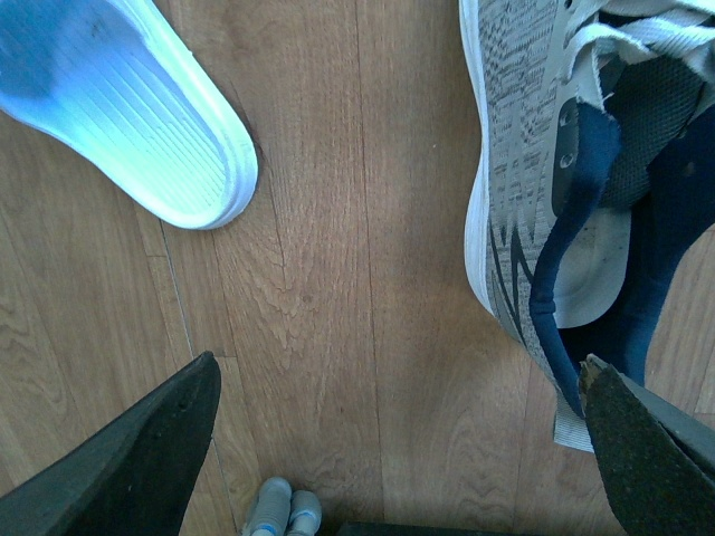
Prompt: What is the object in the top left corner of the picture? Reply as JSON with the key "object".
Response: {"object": "slipper"}

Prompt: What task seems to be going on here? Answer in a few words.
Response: Picking up or arranging footwear

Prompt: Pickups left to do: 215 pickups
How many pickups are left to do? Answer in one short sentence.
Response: There are 215 pickups left to do.

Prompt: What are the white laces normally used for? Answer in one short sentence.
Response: They are used to tighten and fasten a shoe on the foot.

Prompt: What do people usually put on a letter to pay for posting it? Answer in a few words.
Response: A postage stamp

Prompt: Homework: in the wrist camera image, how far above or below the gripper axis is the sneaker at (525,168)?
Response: 0.8 inches up relative to the gripper axis.

